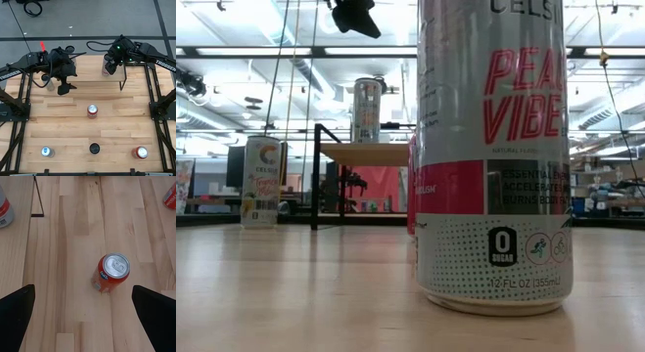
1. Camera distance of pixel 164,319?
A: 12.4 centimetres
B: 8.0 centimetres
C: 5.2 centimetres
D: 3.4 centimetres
B
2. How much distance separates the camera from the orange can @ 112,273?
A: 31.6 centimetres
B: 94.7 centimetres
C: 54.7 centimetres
A
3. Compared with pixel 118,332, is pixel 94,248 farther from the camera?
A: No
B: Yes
B
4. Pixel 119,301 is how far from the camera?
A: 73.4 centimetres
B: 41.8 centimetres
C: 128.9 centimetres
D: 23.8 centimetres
B
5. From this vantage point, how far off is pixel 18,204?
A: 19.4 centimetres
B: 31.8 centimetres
B
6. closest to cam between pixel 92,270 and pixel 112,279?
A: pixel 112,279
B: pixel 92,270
A
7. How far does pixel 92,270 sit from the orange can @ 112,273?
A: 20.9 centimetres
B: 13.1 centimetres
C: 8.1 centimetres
B
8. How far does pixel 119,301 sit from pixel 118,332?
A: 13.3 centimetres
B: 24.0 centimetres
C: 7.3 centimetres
C
